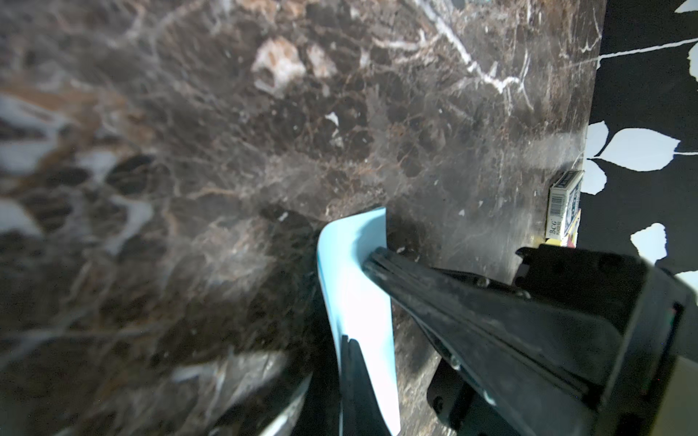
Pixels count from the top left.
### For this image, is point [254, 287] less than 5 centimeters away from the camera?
no

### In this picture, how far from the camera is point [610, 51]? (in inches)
18.2 inches

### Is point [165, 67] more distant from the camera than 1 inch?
yes

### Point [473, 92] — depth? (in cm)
14.7 centimeters

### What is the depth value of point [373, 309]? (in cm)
10.8 centimeters

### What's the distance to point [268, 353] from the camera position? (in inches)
3.2 inches

